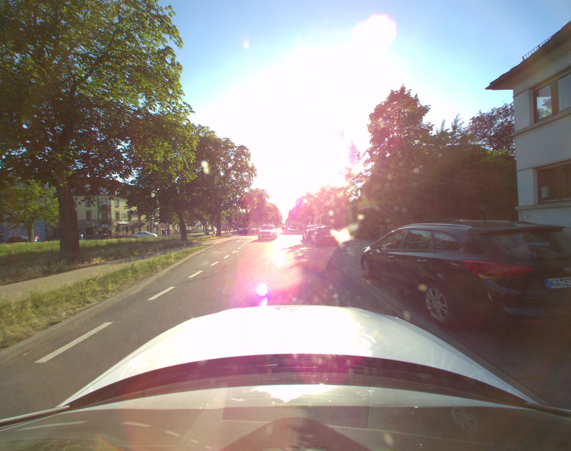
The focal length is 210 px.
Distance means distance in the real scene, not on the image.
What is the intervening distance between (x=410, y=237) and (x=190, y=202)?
20.8m

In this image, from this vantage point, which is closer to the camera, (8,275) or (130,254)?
(8,275)

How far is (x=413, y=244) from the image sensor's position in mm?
4015

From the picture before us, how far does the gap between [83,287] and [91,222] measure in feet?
224

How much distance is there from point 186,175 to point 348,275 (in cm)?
1033

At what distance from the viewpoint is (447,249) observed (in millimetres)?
3156

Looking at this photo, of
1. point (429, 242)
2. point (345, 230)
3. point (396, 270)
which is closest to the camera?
point (429, 242)

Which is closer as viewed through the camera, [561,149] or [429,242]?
[429,242]

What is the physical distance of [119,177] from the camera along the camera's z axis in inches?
446

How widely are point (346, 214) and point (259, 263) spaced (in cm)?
1396

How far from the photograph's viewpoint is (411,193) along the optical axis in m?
14.2

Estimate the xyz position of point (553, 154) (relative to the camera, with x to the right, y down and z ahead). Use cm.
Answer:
(926, -242, 750)

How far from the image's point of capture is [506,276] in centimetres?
239

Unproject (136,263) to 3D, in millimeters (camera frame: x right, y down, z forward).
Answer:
(-5700, 1438, 7939)

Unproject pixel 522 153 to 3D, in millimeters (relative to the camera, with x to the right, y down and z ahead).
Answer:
(9216, -2766, 8461)

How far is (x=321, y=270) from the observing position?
725 cm

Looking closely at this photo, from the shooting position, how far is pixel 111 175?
1009 cm

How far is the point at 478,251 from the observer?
2.65 m

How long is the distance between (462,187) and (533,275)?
42.8 ft

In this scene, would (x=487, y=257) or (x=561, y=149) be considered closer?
(x=487, y=257)

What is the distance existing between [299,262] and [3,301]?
7499mm

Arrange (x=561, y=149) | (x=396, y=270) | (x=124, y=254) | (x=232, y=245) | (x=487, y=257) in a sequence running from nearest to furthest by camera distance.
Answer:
(x=487, y=257), (x=396, y=270), (x=561, y=149), (x=124, y=254), (x=232, y=245)

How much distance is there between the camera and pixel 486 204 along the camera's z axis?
44.2 feet
